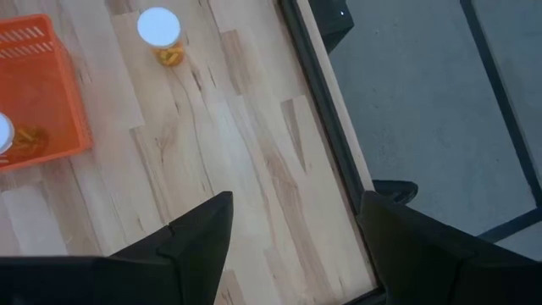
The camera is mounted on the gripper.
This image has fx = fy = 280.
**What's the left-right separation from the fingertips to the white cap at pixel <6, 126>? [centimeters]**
left 26.8 cm

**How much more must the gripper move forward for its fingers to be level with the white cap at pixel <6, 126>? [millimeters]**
160 mm

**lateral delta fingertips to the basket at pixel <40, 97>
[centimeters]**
left 29.4 cm

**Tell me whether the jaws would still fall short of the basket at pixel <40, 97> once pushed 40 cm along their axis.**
no

